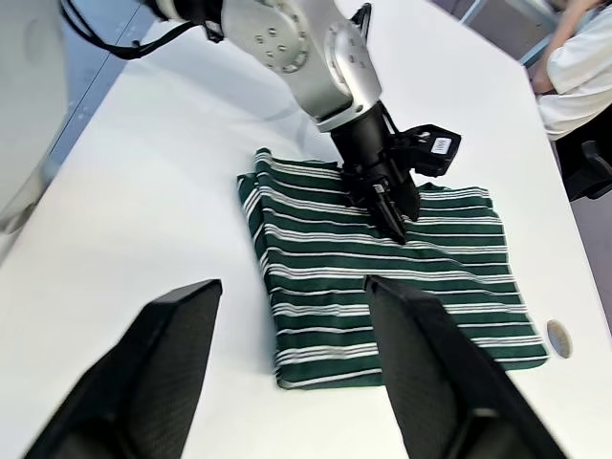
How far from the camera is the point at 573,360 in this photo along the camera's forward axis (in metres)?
0.352

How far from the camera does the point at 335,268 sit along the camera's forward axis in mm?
280

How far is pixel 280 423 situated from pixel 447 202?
322 millimetres

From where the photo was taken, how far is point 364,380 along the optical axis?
24.2cm

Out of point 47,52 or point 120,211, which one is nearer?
point 47,52

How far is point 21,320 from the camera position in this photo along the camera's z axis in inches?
7.32

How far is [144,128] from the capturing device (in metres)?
0.270

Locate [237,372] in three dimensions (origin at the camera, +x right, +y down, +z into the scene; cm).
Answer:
(-5.0, 9.2, 22.1)

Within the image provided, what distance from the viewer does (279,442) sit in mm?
213

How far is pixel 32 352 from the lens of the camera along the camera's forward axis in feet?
0.597

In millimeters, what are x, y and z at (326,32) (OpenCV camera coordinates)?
(18, -169, 224)

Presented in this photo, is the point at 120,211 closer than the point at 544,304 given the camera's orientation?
Yes

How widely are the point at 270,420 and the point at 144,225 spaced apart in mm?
182

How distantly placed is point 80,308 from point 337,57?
0.266 meters

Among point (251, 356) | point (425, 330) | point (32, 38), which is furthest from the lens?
point (251, 356)

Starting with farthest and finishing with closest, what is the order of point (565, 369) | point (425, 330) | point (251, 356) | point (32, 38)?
point (565, 369) > point (251, 356) > point (32, 38) > point (425, 330)

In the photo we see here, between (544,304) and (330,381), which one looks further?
(544,304)

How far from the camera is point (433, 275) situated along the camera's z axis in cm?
32.1

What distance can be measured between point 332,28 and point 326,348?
0.843 ft

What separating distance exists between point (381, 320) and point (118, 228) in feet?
0.736

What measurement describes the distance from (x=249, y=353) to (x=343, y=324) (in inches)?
3.35

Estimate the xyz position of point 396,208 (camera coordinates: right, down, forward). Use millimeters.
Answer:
(97, -44, 302)

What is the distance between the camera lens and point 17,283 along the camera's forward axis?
7.59 inches
